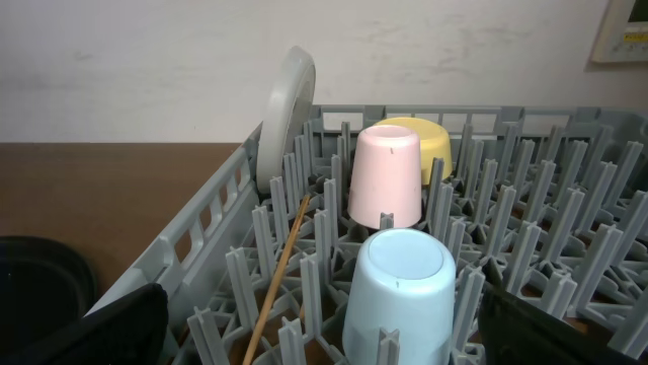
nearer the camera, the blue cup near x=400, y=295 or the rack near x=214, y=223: the blue cup
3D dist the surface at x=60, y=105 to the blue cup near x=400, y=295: 779 mm
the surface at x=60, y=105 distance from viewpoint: 660 mm
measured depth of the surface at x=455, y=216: 382 mm
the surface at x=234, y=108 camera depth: 621 mm
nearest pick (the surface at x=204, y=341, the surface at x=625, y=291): the surface at x=204, y=341
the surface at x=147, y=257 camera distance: 222 mm
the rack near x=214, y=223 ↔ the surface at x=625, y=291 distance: 367 mm
